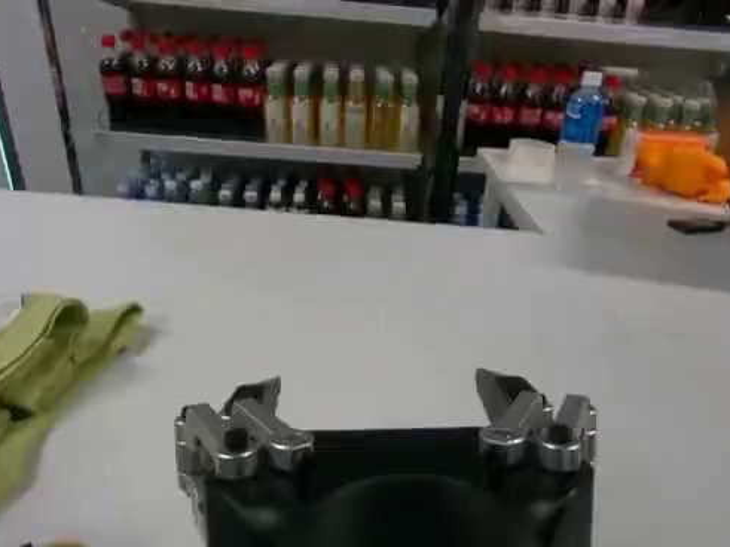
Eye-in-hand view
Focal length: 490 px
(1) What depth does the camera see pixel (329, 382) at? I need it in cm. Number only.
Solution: 37
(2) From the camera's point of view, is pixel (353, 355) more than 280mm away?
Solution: yes
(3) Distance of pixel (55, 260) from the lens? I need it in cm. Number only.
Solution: 51
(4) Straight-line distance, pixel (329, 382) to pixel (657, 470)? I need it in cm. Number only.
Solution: 23
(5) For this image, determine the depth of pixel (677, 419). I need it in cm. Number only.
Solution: 35
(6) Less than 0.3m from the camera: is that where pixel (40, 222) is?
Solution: no
